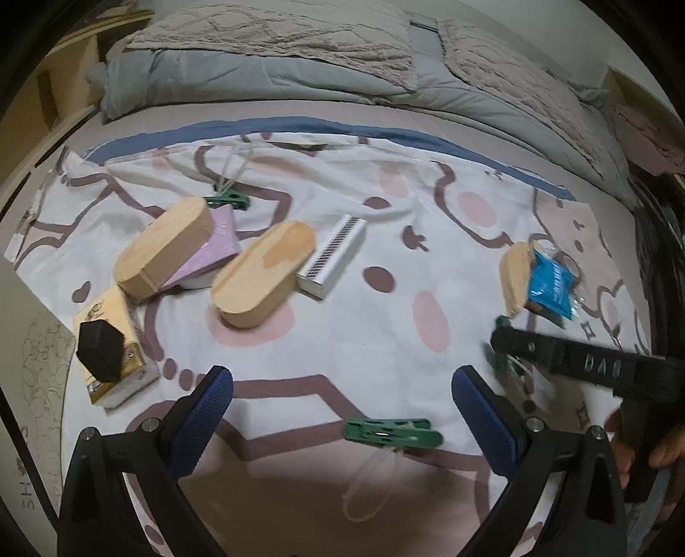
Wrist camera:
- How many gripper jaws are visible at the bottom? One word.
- Two
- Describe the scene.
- Several small objects, including rounded wooden blocks, small boxes and green pieces with white string, lie on a white patterned cloth spread over a bed. Pillows and grey bedding are at the back. Black gripper jaws reach in from the bottom, and a hand is partly visible at the right.
- Depth check: which is nearer the camera, the white ridged box at pixel column 335, row 257 or pixel column 265, row 365?
- pixel column 265, row 365
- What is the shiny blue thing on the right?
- It is a small packet in a shiny blue wrapper.
